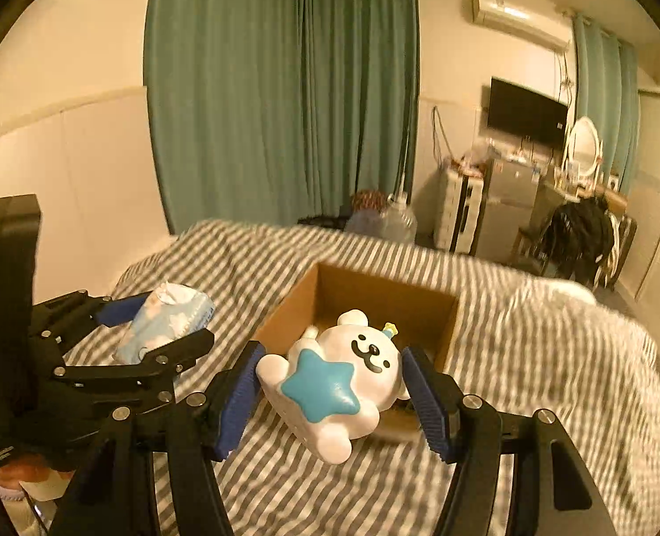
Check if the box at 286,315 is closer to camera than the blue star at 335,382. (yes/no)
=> no
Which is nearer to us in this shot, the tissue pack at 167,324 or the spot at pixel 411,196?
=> the tissue pack at 167,324
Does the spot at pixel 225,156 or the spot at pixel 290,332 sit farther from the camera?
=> the spot at pixel 225,156
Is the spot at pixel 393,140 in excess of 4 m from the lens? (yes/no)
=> no
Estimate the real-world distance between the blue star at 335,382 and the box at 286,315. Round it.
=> 0.29 m
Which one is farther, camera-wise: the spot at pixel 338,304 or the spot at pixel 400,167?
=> the spot at pixel 400,167
